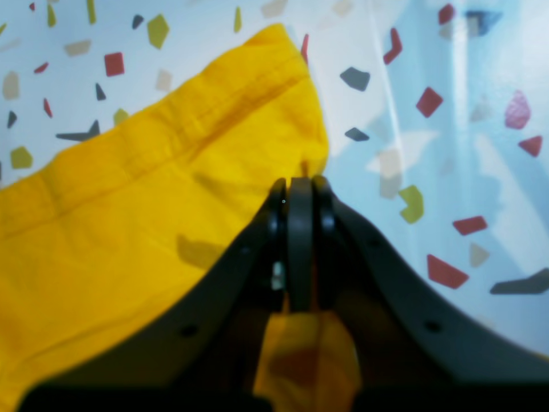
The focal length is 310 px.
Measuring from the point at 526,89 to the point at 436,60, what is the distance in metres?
0.029

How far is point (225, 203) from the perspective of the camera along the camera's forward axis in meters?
0.119

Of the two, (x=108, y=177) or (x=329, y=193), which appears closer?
(x=329, y=193)

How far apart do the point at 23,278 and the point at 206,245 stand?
0.108m

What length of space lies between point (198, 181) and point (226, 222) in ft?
0.072

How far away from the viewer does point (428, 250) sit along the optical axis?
100 mm

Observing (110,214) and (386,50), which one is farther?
(110,214)

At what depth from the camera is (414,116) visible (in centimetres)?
10.0

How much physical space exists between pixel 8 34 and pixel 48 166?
0.068m

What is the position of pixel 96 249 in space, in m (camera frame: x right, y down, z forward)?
(-0.079, 0.019, 0.149)

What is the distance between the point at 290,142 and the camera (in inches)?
4.64

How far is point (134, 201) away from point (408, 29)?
0.411 feet

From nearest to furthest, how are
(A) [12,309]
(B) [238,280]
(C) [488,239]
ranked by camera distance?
(B) [238,280]
(C) [488,239]
(A) [12,309]

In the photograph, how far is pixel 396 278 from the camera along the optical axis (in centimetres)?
6.6

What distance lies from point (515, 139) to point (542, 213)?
2.4 centimetres

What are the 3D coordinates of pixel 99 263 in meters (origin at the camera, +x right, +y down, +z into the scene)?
(-0.077, 0.026, 0.149)

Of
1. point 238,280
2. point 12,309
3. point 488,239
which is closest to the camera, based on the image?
point 238,280

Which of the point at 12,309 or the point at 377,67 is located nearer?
the point at 377,67

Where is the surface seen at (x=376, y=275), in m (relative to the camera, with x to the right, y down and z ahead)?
(0.022, 0.015, 0.067)

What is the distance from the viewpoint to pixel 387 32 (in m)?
0.102

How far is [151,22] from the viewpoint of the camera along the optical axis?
0.133 metres

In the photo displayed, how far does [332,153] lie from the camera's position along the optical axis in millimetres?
111

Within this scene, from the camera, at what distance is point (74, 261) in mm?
154
